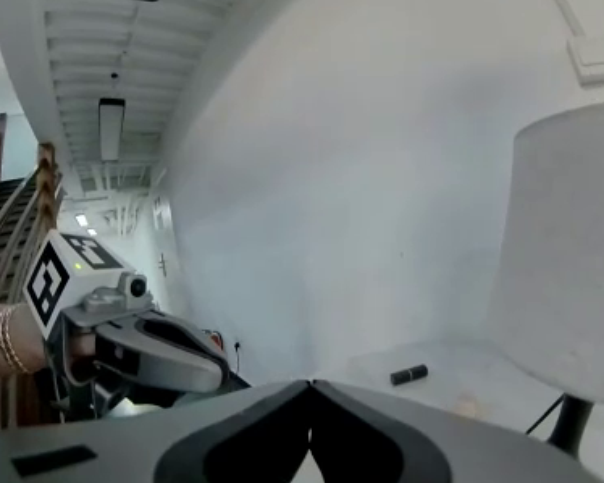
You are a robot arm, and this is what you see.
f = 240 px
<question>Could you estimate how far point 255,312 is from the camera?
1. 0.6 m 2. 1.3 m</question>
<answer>2. 1.3 m</answer>
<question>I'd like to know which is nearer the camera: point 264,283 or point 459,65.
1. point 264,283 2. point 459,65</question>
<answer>2. point 459,65</answer>
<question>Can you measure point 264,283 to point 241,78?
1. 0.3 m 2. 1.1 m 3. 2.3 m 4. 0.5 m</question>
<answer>2. 1.1 m</answer>
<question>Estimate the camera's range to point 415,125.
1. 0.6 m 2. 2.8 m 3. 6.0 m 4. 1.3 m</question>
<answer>1. 0.6 m</answer>
